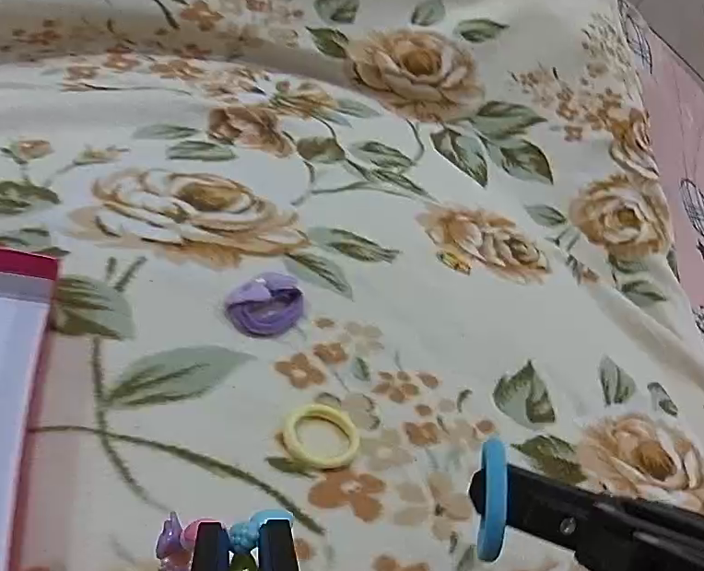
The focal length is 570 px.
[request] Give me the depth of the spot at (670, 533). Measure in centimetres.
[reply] 13.0 cm.
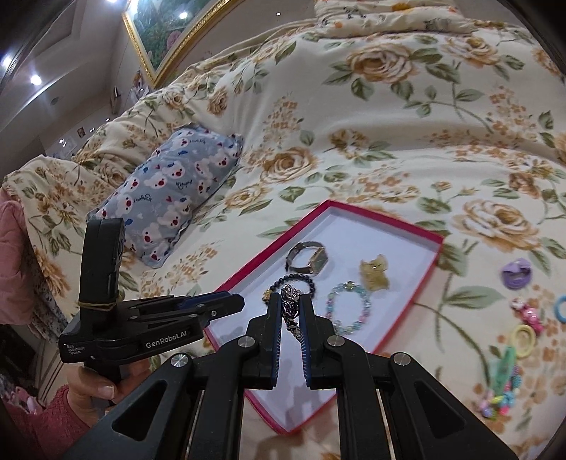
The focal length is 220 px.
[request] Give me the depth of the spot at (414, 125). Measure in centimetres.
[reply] 38.7 cm.
